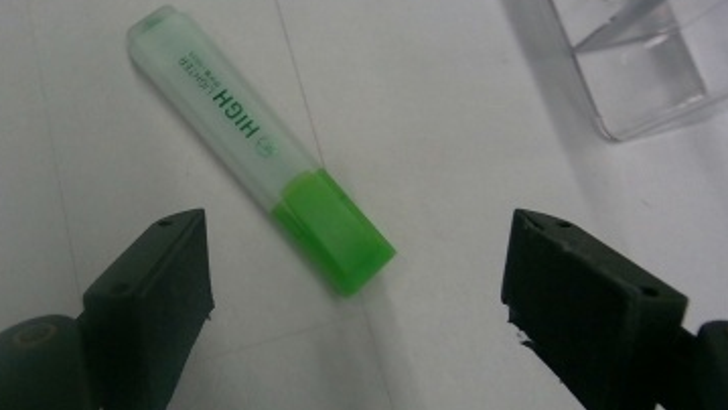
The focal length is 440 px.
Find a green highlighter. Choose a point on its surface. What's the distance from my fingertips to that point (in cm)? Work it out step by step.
Where the fingertips would meet: pixel (352, 238), depth: about 11.2 cm
Green highlighter: pixel (258, 147), depth: about 15.0 cm
Ahead = object depth - fingertip depth = 15.0 - 11.2 = 3.8 cm
Right of the fingertips: about -2.9 cm
Down from the fingertips: about -2.9 cm
Total distance = sqrt(ahead^2 + right^2 + down^2) = sqrt(3.8^2 + (-2.9)^2 + (-2.9)^2) = 5.6 cm
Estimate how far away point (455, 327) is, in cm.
16.1
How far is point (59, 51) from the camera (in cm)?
16.2
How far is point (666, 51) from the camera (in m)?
0.194
